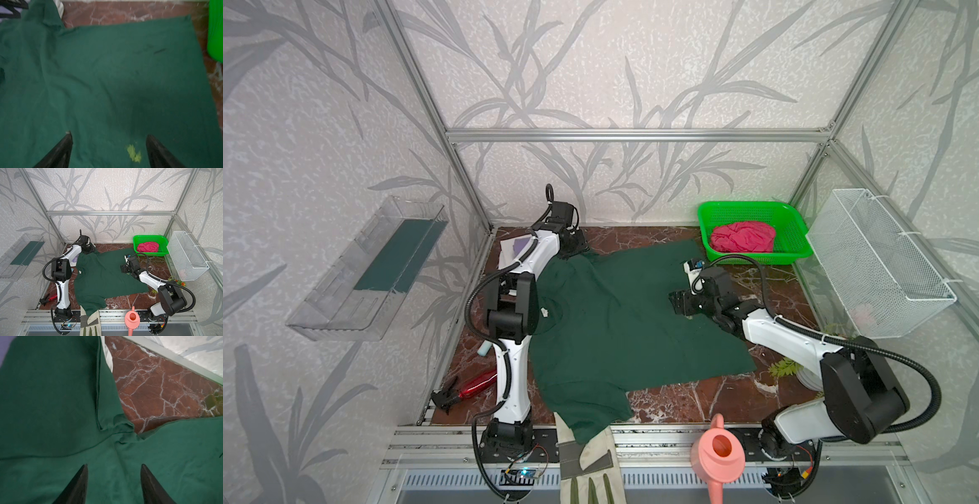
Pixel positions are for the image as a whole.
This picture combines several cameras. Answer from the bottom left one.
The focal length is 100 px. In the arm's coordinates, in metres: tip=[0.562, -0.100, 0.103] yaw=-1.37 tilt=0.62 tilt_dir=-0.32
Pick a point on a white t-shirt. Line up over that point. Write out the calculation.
White t-shirt: at (108, 355)
Going straight down, the gripper lands at: (100, 453)
Offset right in the image: about 0.014 m
Offset up in the image: about 0.140 m
Image right, in the arm's axes = (cos(yaw), sin(yaw)) = (cos(-1.37), sin(-1.37)) = (0.199, -0.980)
Image up, in the arm's axes = (-sin(yaw), cos(yaw)) = (0.980, 0.199)
Move = offset right * image right + offset up * image up = 0.014 * (0.199, -0.980) + 0.140 * (0.980, 0.199) = (0.140, 0.014) m
Goal = tip + move = (0.562, -0.100) + (0.140, 0.014) = (0.702, -0.086) m
Length of the move = sqrt(0.140^2 + 0.014^2) = 0.141 m
Lined up before moving (within 0.02 m)? 0.141 >= 0.02, so no
